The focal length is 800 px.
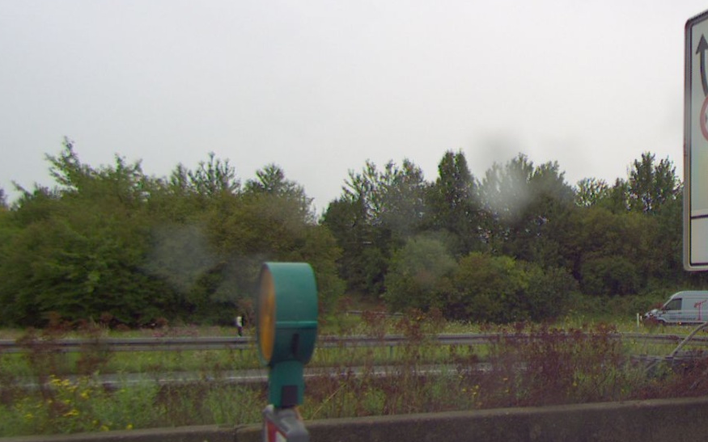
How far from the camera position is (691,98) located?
6.16m

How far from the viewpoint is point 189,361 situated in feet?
68.0

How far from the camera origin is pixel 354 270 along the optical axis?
65.4 meters

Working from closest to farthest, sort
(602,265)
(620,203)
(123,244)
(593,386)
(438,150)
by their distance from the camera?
(593,386) < (123,244) < (602,265) < (620,203) < (438,150)

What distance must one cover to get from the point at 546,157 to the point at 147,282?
146ft

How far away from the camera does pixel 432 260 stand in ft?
130

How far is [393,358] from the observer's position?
13.4 ft

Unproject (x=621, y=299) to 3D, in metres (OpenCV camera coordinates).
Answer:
(19.24, 5.35, 55.12)

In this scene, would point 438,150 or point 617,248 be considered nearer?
point 617,248

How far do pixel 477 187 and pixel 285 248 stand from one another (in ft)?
97.5

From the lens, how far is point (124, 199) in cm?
3986

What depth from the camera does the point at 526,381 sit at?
4.26 metres

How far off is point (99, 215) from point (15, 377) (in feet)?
101

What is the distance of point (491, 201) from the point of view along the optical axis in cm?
6383

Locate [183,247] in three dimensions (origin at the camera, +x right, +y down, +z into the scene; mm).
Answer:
(-6759, 1094, 34992)

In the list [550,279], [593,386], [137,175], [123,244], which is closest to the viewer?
[593,386]

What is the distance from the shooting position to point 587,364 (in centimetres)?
477

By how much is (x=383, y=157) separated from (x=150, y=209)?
111ft

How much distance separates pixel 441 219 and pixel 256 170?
19402 mm

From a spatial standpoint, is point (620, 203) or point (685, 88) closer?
point (685, 88)

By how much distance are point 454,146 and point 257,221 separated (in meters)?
34.2

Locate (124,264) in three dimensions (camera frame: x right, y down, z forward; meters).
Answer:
(-8.59, 1.68, 33.34)
